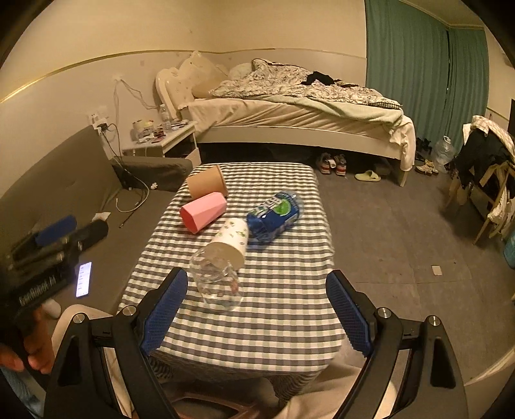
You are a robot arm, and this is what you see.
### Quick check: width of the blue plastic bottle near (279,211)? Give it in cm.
Something like 6.7 cm.

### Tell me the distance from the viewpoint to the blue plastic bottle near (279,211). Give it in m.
About 0.375 m.

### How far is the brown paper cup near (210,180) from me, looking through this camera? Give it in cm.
The camera is 45.6 cm from the brown paper cup near (210,180).

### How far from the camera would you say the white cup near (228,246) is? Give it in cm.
Maybe 31.6 cm.

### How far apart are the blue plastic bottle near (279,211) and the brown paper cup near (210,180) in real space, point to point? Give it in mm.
About 189 mm, straight-line.

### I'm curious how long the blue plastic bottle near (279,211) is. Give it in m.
close to 0.124 m

